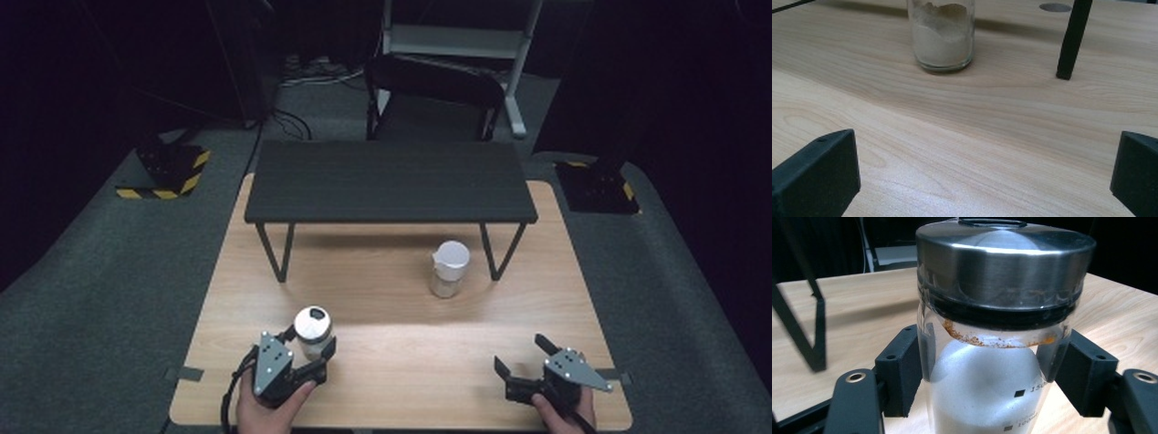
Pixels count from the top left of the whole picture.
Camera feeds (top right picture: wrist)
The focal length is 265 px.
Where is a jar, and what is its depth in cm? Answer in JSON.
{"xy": [941, 30], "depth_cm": 22.6}
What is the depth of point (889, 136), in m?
0.188
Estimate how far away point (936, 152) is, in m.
0.177
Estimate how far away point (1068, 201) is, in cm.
14.8
